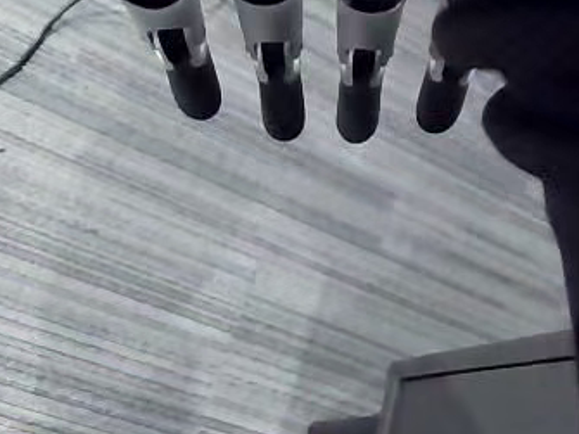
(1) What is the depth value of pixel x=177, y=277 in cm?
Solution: That's 64.3 cm.
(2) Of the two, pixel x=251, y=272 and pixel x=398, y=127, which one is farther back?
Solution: The more distant is pixel x=398, y=127.
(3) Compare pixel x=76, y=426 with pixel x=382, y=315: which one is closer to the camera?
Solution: Pixel x=76, y=426 is closer.
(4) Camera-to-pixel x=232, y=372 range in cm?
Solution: 63.0 cm from the camera.
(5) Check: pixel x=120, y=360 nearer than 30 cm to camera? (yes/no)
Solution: No
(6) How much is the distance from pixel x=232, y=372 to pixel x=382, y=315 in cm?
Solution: They're about 20.7 cm apart.
